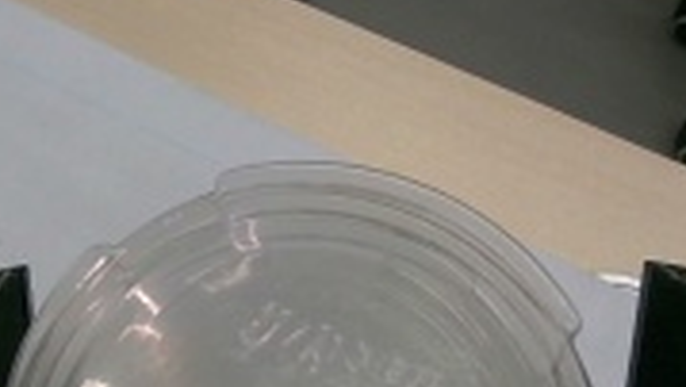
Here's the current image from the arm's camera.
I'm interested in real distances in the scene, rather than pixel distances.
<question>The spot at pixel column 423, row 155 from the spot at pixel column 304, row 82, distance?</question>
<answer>0.055 m</answer>
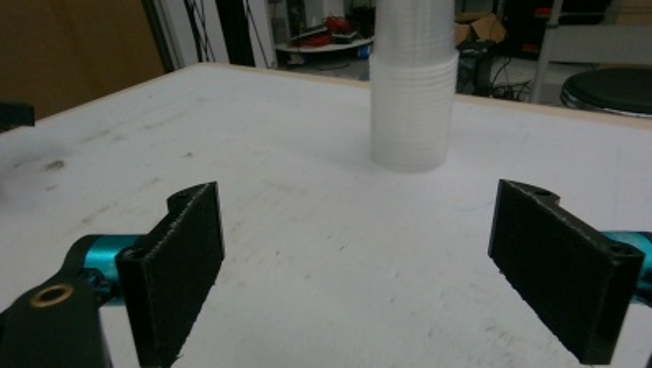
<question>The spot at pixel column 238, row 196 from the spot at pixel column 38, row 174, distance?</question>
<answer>0.246 m</answer>
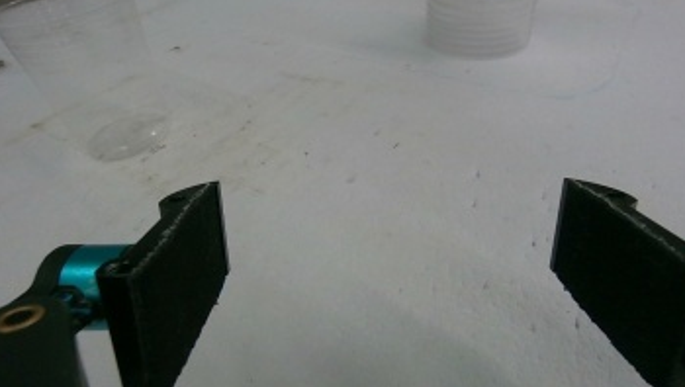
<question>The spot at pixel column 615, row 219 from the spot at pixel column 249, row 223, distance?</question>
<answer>0.132 m</answer>
